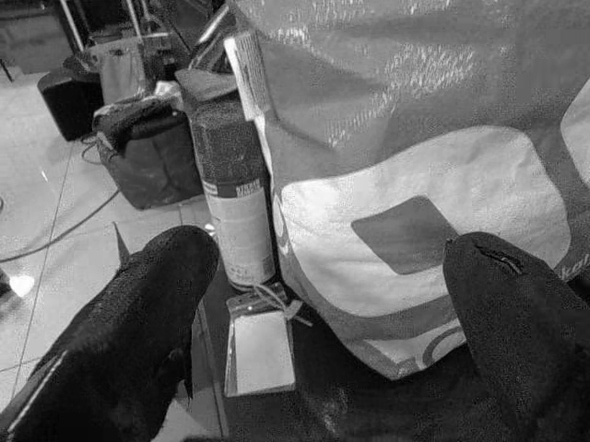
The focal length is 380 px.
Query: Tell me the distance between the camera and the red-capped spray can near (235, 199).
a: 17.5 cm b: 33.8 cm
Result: b
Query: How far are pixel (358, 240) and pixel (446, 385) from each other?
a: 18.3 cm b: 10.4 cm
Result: a
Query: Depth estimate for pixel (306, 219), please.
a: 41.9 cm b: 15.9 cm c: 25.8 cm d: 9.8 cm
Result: c
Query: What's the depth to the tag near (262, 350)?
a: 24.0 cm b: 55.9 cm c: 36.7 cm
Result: c
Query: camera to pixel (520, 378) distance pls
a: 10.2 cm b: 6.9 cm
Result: b
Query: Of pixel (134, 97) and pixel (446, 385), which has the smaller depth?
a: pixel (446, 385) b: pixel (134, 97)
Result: a
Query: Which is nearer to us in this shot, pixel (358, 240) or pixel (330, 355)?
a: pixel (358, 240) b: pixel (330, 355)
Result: a
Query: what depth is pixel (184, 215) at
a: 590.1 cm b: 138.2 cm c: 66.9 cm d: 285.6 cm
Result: b
